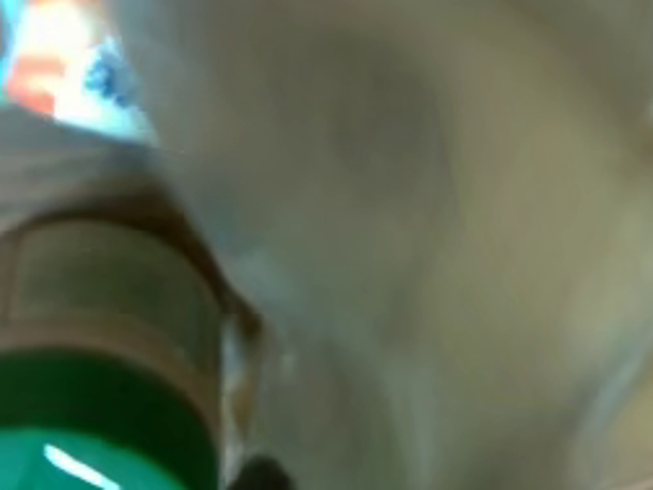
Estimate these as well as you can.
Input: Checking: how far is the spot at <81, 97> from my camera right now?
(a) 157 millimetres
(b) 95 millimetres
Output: (a)
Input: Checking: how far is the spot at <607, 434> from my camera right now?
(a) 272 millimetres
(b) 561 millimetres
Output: (a)
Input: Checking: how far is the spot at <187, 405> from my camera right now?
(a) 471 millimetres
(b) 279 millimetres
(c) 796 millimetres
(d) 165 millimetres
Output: (d)
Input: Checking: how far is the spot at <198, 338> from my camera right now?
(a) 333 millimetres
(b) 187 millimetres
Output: (b)
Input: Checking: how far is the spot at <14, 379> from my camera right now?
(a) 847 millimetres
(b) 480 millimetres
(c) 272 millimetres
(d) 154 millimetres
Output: (d)
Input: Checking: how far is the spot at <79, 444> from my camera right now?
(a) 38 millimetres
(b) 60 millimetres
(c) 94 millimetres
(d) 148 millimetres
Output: (d)
